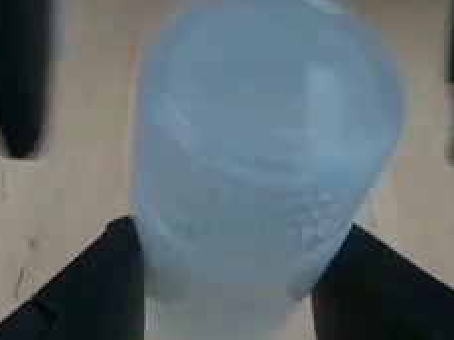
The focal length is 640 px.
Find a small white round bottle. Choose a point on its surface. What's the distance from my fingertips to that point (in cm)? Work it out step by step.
Where the fingertips would meet: pixel (227, 245), depth ≈ 10.9 cm
Small white round bottle: pixel (263, 133), depth ≈ 7.1 cm
Ahead = object depth − fingertip depth = 7.1 − 10.9 = -3.8 cm
Right of the fingertips ≈ 0.0 cm
Down from the fingertips ≈ -1.9 cm
Straight-line distance = √(ahead² + right² + down²) = √((-3.8)² + 0.0² + (-1.9)²) = 4.2 cm
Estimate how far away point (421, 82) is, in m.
0.244
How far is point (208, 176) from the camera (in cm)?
7.1
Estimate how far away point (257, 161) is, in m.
0.070
